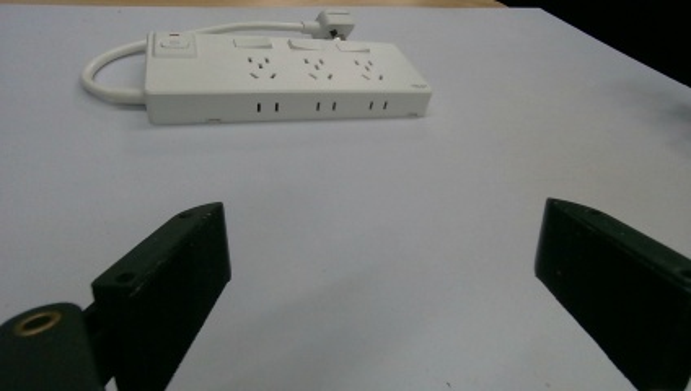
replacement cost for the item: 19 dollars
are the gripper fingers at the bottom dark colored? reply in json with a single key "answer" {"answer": "yes"}
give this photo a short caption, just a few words white power strip on a pale table
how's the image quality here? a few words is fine a bit grainy and dim
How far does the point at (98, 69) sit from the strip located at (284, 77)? approximately 13.9 cm
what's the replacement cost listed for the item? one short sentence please the replacement cost is 19 dollars.
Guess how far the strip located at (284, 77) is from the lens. approximately 26.1 cm
